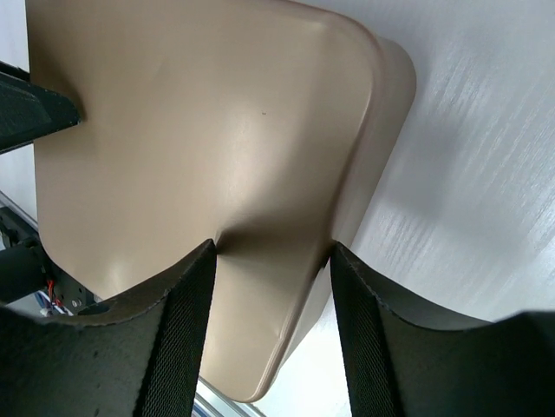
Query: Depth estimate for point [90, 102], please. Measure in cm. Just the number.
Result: 16.3
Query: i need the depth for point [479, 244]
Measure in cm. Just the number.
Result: 15.3
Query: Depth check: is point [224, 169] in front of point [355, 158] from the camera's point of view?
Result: No.
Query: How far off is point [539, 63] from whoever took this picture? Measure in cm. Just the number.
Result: 12.5
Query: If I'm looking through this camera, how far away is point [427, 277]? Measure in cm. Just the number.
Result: 17.1
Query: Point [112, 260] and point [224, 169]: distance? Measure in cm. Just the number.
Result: 10.3
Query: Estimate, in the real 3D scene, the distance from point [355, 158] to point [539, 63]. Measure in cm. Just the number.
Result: 8.3
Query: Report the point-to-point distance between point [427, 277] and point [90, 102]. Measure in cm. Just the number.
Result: 18.8
